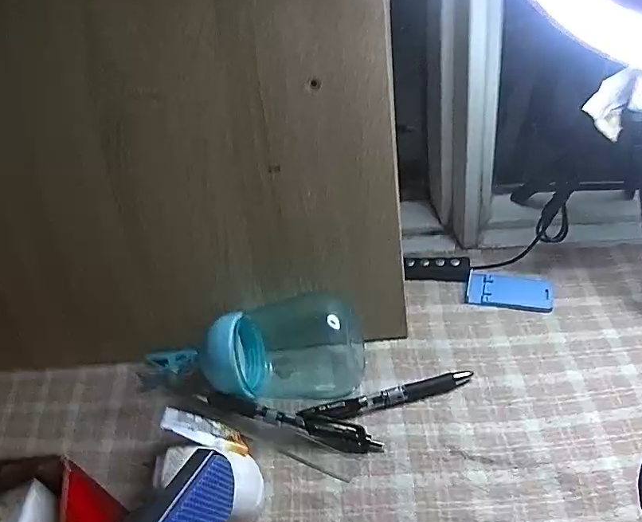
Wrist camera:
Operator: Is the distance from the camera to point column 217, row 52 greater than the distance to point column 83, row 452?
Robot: No
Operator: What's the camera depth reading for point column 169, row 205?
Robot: About 13.8 inches
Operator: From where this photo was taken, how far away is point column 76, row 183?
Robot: About 13.3 inches
